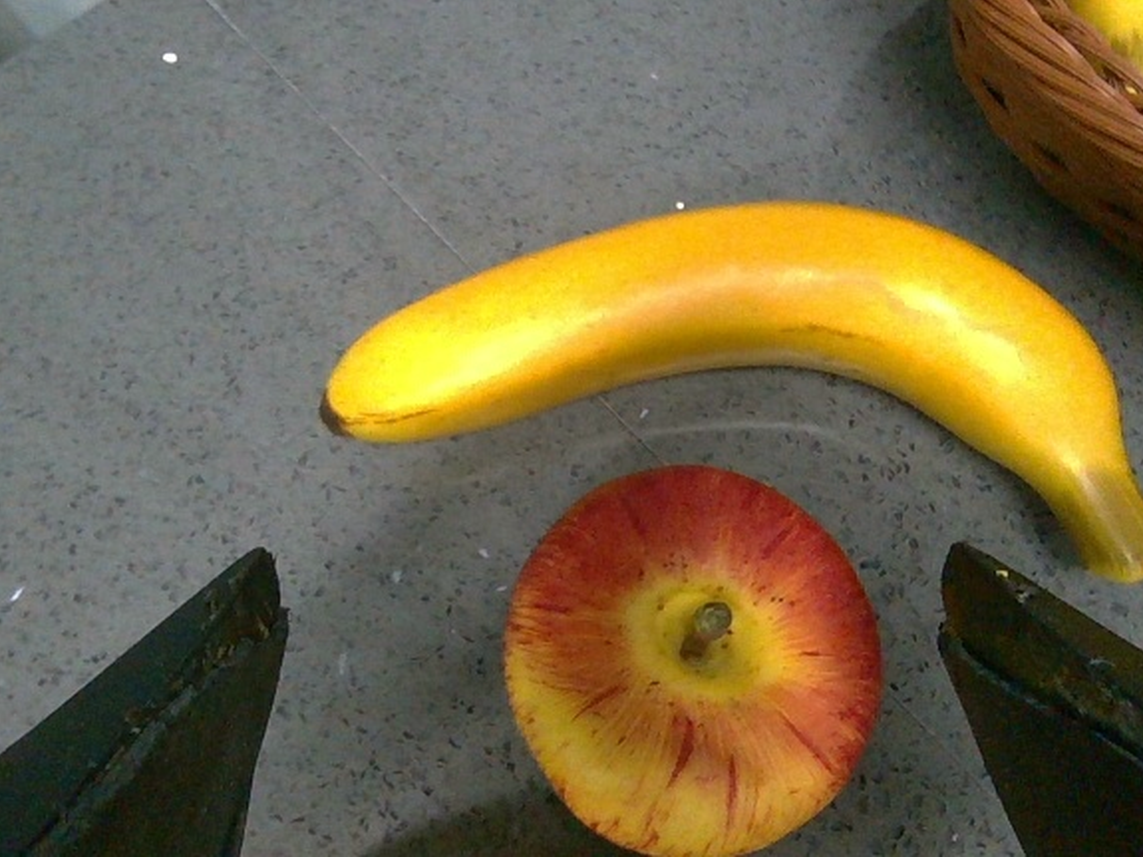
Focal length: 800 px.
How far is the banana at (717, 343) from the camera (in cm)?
18.0
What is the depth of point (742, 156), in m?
0.245
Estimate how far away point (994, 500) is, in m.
0.193
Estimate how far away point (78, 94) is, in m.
0.295
